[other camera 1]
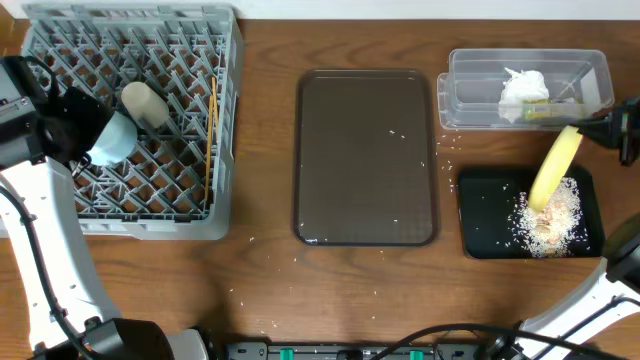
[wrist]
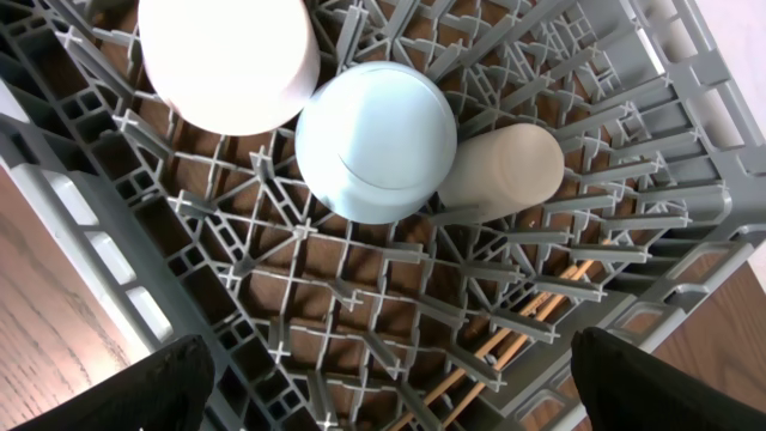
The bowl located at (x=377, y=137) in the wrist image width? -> 112 millimetres
